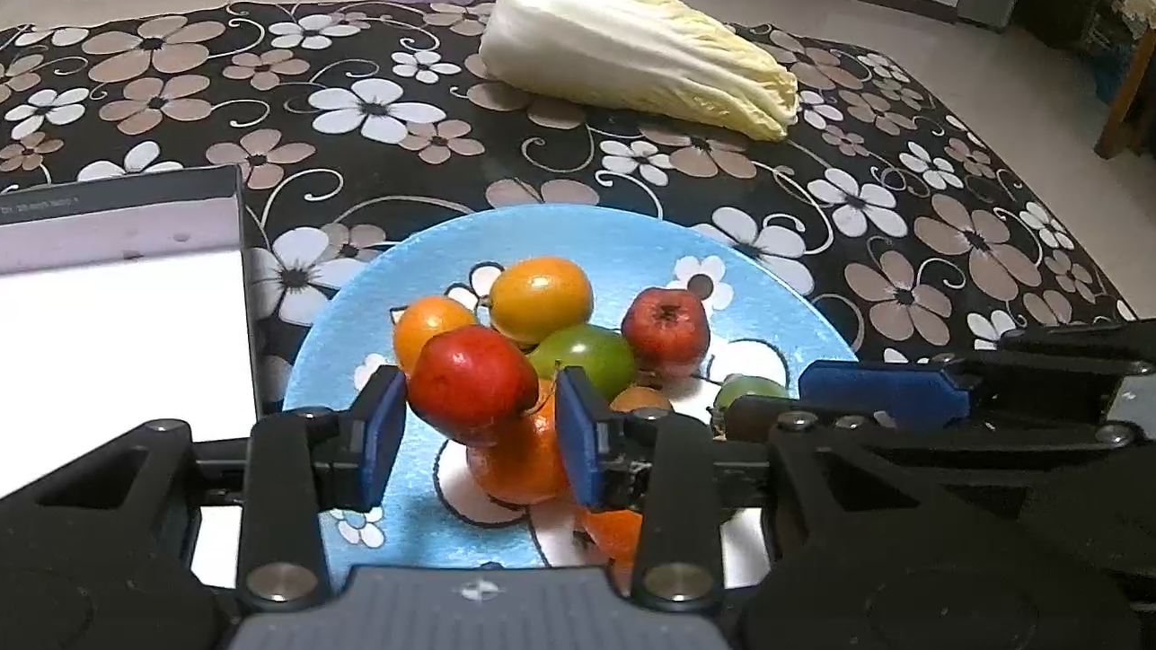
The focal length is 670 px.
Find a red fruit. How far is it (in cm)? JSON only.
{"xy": [471, 382], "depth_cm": 14.9}
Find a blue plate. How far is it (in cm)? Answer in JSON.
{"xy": [436, 519], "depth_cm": 19.7}
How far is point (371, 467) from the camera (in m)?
0.11
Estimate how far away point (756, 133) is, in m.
0.40
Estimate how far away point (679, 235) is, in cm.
27.4
